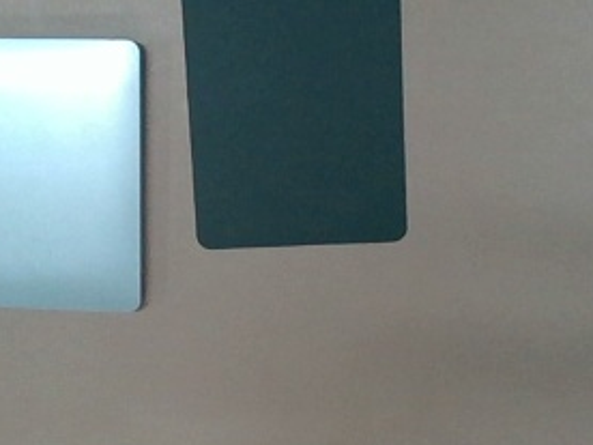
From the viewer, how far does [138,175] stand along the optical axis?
0.641m

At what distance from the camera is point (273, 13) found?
2.060ft

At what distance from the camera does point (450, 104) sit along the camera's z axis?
0.635 meters

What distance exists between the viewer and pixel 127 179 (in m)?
0.640

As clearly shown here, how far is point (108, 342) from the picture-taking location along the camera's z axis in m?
0.668

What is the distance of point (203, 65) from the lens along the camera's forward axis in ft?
2.083

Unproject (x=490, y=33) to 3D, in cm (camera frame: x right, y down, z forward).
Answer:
(14.4, -14.1, 62.8)

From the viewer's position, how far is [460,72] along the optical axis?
63.2 cm

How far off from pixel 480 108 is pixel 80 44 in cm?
30.6

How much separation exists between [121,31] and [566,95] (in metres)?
0.340

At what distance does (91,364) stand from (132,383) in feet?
0.121

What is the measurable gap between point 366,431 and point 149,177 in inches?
10.53

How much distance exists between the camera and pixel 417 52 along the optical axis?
630 mm

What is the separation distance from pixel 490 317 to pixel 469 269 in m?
0.042

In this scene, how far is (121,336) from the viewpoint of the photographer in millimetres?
668

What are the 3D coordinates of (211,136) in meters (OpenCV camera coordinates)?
(-0.066, -0.066, 0.642)

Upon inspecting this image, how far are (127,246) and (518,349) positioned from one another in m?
0.318

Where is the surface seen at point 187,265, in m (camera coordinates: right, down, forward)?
(-0.087, 0.034, 0.658)
